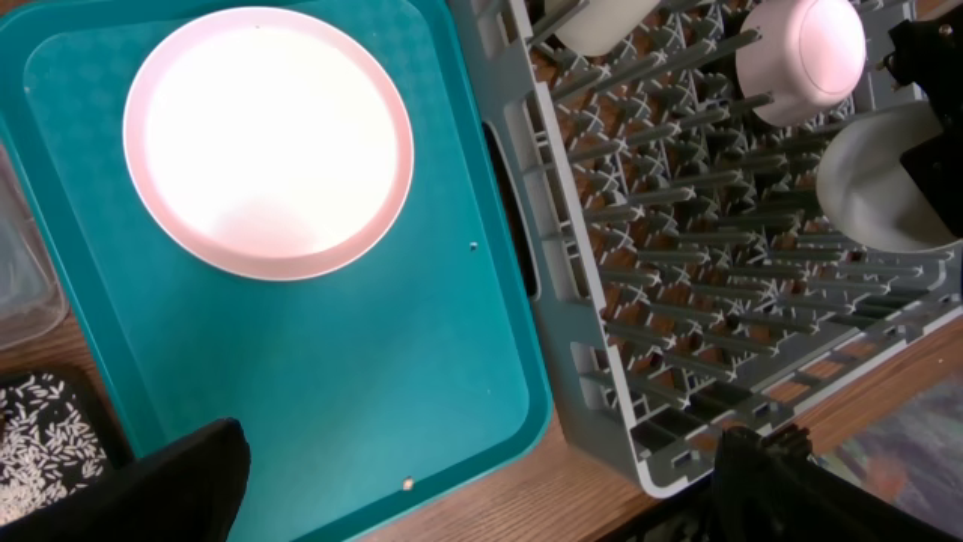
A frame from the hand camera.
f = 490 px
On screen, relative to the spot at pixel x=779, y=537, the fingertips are higher.
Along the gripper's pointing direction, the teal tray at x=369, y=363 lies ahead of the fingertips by 9.6 inches.
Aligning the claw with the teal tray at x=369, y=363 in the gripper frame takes 3.5 inches to the left and 6.4 inches down.
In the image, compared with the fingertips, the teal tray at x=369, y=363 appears higher.
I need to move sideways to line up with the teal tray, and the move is 3.5 inches to the left.
